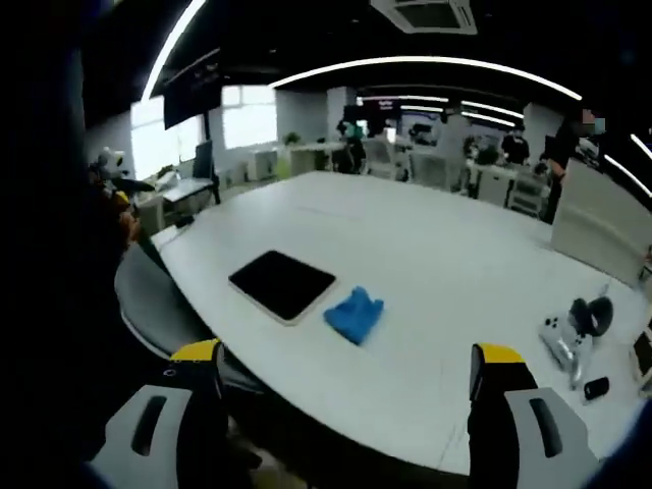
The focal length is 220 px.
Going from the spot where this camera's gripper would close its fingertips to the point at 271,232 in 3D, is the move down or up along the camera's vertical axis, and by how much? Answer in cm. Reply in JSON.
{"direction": "up", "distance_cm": 11.2}

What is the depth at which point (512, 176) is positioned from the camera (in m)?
1.987

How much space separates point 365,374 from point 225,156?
5472mm

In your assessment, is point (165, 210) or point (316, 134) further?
point (316, 134)

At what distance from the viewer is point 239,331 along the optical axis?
0.350 metres

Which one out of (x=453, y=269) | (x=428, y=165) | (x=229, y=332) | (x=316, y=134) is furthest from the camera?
(x=316, y=134)

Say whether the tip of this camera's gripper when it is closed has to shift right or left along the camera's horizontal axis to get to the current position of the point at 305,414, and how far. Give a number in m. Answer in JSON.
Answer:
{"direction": "left", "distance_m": 0.056}

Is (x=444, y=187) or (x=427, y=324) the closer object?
(x=427, y=324)

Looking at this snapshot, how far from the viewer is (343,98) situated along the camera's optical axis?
5.359m

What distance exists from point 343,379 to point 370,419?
2.98 inches

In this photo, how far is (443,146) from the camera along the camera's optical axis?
2.022 metres

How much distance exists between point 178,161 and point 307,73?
11.405 feet

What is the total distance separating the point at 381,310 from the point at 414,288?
10.4cm

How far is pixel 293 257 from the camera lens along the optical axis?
1.839 ft

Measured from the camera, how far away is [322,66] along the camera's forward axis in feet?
11.710

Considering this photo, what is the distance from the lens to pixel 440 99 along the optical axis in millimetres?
4365

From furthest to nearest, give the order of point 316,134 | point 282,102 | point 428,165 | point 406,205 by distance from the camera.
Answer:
point 316,134, point 282,102, point 428,165, point 406,205

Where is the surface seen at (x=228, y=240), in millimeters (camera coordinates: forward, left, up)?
(654, 365, 29)

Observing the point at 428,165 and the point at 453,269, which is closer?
the point at 453,269

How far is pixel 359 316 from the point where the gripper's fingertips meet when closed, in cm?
25.2

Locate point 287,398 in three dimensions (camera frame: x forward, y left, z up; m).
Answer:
(0.248, 0.072, -0.214)

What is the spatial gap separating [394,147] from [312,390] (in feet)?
7.644

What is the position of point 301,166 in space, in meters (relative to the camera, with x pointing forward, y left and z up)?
(4.173, 0.763, 1.721)

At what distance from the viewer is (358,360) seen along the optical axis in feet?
1.005

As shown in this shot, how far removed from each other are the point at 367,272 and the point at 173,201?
1030mm

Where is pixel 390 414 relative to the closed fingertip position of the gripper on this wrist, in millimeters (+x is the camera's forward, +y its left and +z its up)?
(96, -61, -169)

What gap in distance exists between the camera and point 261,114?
15.169 ft
